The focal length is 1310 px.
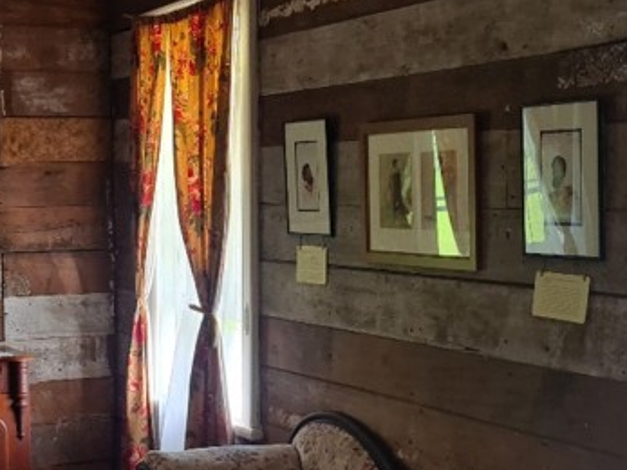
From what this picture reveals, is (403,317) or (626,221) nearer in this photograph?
(626,221)

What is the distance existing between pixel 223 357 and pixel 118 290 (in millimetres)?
1175

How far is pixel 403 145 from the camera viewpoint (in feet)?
11.9

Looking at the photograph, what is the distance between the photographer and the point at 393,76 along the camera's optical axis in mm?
3677

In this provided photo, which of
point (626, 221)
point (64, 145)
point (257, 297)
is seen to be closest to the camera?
point (626, 221)

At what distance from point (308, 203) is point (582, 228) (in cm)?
121

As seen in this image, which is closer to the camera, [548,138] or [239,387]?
[548,138]

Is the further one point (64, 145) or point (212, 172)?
point (64, 145)

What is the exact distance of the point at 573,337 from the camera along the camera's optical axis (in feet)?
10.1

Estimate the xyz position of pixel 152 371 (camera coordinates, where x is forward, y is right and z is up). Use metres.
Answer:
(5.08, -0.63, -0.53)

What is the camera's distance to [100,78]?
216 inches

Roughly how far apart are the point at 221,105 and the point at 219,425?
108 cm

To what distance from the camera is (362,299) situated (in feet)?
12.6

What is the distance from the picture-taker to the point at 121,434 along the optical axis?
216 inches

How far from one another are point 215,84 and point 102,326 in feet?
4.94

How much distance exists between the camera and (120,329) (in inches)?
218

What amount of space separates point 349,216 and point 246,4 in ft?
2.95

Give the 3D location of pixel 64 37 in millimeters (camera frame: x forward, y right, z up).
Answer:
(5407, -1037, 822)

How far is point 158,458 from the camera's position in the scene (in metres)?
3.79

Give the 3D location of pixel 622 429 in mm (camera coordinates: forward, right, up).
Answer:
(2959, 682, -432)

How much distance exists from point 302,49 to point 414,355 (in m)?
1.07

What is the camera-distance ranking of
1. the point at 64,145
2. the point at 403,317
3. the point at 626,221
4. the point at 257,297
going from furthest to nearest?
the point at 64,145
the point at 257,297
the point at 403,317
the point at 626,221

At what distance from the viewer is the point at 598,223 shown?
2985mm
